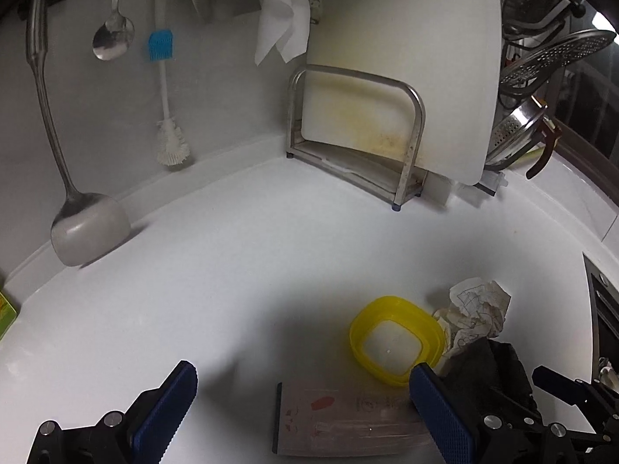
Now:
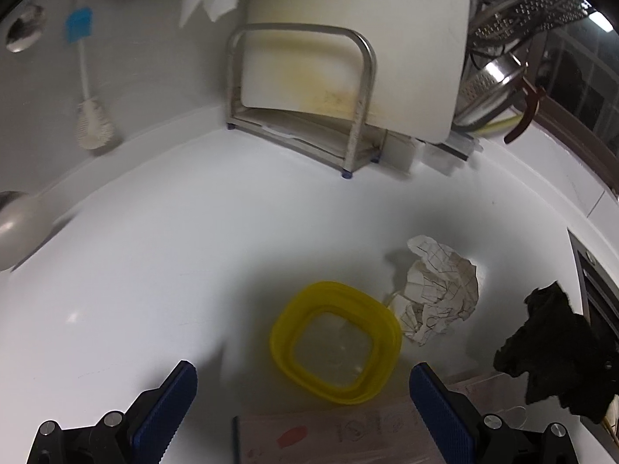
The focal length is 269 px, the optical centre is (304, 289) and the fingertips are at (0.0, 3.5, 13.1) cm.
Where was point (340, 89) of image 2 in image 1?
[393, 133]
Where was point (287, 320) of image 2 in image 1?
[362, 323]
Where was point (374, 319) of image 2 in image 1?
[424, 329]
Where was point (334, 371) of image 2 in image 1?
[391, 361]
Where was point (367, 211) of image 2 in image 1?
[414, 240]
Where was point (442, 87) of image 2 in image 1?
[478, 138]
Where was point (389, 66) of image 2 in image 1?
[435, 117]
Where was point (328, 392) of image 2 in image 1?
[385, 374]
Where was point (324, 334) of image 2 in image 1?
[387, 336]
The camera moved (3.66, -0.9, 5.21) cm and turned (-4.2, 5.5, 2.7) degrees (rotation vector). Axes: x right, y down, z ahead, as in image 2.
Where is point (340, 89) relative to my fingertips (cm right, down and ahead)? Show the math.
Same point in image 1: (393, 133)
Lens distortion: too large to triangulate
Estimated depth ≈ 21.9 cm
Right of the camera ≈ 3.8 cm
Down from the camera ≈ -20.6 cm
From the fingertips = (right, down, depth) − fingertips = (3.8, -20.6, 21.9) − (0.0, 3.5, 13.1) = (3.8, -24.1, 8.8) cm
Between the fingers? no
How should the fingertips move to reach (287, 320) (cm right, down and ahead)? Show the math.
Same point in image 1: (362, 323)
Lens distortion: small
Corrected for the turn = (362, 323) rotated by (4.2, -5.5, -2.7) degrees = (336, 301)
Shift in x = 336 − 287 = 49 px
Pixels from centre = 336 − 304 = 32 px
Depth = (focal length × move right − pixels from centre × move ahead) ÷ shift = (269 × 3.66 − 32 × 5.21) ÷ 49 = (984.54 − 166.72) ÷ 49 = 817.82 ÷ 49 = 16.7 cm
Right of the camera = (x − centre x) × depth ÷ focal length = (287 − 304) × 16.7 ÷ 269 = -1.1 cm
Down from the camera = (y − centre y) × depth ÷ focal length = (320 − 289) × 16.7 ÷ 269 = 1.9 cm
From the fingertips = (right, down, depth) − fingertips = (-1.1, 1.9, 16.7) − (0.0, 3.5, 13.1) = (-1.1, -1.6, 3.6) cm
Between the fingers? no
